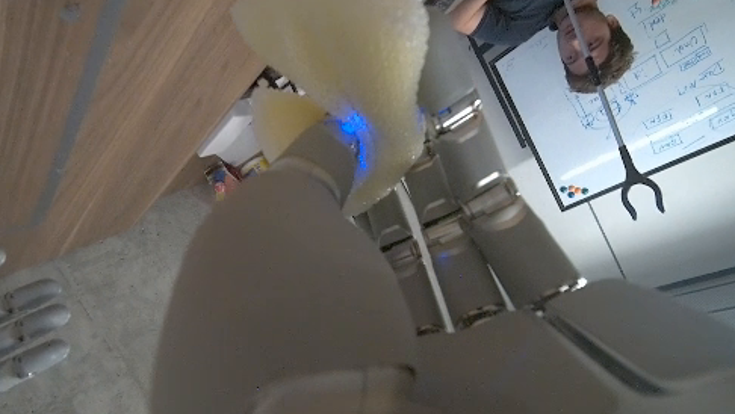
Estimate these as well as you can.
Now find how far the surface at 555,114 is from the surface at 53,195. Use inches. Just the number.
75.1

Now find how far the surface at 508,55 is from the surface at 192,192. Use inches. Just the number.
61.2

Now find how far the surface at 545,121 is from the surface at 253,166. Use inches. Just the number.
55.8

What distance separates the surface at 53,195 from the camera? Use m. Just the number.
0.465

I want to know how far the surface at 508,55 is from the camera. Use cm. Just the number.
177.1

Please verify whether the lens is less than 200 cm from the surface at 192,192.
Yes

